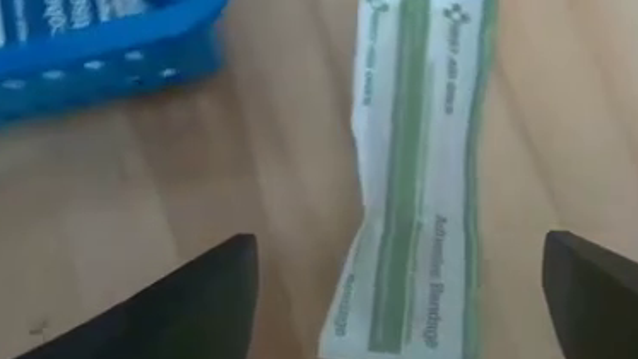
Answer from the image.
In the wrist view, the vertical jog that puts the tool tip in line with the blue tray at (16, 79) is 1.5 in up.
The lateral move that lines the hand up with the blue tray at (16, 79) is 2.5 in to the left.
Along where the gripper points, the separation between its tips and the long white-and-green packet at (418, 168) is 1.0 in.
